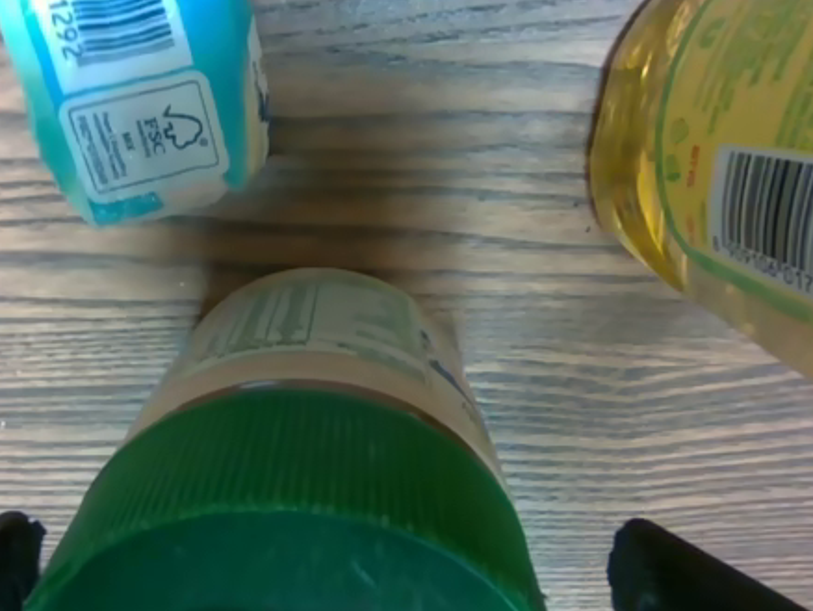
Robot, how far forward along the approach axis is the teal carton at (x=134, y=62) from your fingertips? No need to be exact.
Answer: 8 mm
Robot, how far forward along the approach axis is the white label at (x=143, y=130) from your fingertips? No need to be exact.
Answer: 7 mm
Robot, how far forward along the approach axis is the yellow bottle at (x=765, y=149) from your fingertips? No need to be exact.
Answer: 5 mm
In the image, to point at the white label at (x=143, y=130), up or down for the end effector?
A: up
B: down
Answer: A
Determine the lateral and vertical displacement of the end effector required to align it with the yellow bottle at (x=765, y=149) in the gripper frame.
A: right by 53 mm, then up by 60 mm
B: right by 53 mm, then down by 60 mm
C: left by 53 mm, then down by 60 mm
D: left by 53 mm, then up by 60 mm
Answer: A
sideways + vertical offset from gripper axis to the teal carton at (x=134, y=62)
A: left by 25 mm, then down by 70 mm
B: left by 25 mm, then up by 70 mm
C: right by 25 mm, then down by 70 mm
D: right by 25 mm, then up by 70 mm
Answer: B
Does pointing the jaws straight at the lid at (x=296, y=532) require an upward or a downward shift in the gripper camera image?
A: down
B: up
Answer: B
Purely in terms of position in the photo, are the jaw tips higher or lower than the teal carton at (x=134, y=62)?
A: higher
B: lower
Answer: B
